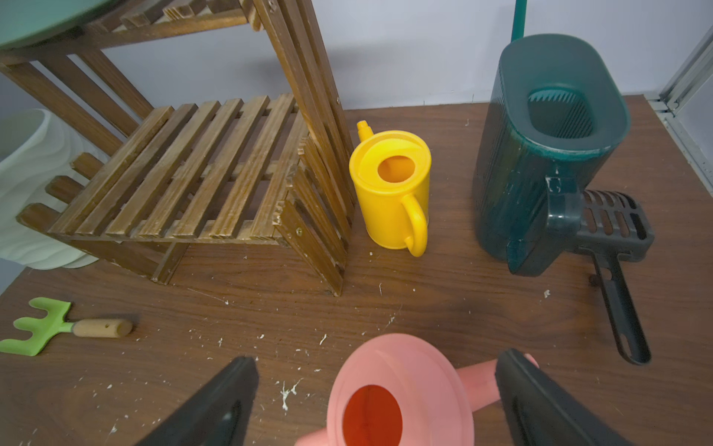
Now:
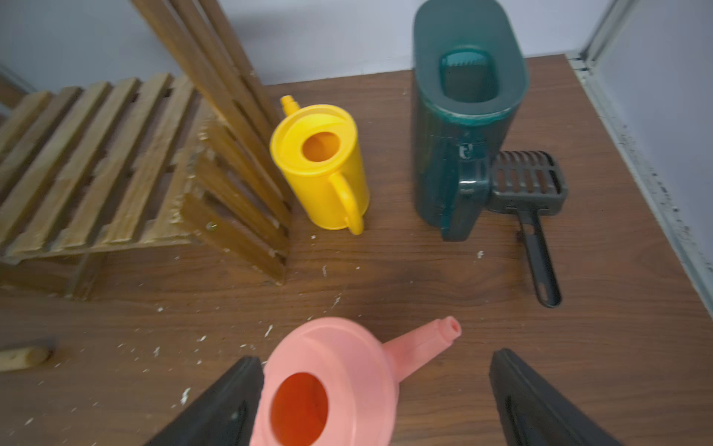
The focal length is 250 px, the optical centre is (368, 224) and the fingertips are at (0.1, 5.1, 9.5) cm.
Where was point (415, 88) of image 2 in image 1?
[499, 120]
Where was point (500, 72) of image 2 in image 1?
[594, 110]
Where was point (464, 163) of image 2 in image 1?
[553, 197]
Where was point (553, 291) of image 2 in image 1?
[639, 347]
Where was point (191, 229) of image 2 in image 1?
[285, 232]
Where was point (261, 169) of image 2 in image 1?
[335, 185]
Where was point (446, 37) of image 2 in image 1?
[537, 74]
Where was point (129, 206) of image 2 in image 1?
[231, 206]
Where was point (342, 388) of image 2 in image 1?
[417, 407]
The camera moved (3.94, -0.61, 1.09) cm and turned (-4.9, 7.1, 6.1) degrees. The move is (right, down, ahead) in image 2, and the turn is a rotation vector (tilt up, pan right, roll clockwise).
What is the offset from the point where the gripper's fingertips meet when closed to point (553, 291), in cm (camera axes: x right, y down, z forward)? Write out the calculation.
Same point in image 1: (639, 347)
Lens distortion: small
With the camera's turn undone = (639, 347) rotated by (4.9, -7.1, -6.1) degrees = (581, 286)
Disparity in x = 581 - 553 = 28 px
Pixels from centre = 581 - 368 = 213 px
Depth = (focal length * move right - pixels from centre * move ahead) / disparity = (250 * 3.94 - 213 * 1.09) / 28 = (985 - 232.17) / 28 = 752.83 / 28 = 26.9 cm
Right of the camera ~ 19.9 cm
Down from the camera ~ 6.7 cm
Offset = (right, down, depth) - fingertips = (19.9, 6.7, 26.9) - (0.1, 5.1, 9.5) = (19.8, 1.6, 17.4) cm
Would closing now pinch that exact spot? no
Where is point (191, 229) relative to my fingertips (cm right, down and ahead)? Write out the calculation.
Same point in image 1: (285, 232)
Lens distortion: small
With the camera's turn undone = (285, 232) rotated by (4.9, -7.1, -6.1) degrees = (249, 221)
Disparity in x = 249 - 191 = 58 px
Pixels from centre = 249 - 368 = -119 px
Depth = (focal length * move right - pixels from centre * move ahead) / disparity = (250 * 3.94 - (-119) * 1.09) / 58 = (985 - (-129.71)) / 58 = 1114.71 / 58 = 19.2 cm
Right of the camera = (x - centre x) * depth / focal length = (191 - 368) * 19.2 / 250 = -13.6 cm
Down from the camera = (y - centre y) * depth / focal length = (229 - 224) * 19.2 / 250 = 0.4 cm
Offset = (right, down, depth) - fingertips = (-13.6, 0.4, 19.2) - (0.1, 5.1, 9.5) = (-13.7, -4.7, 9.7) cm
Would closing now pinch that exact spot? no
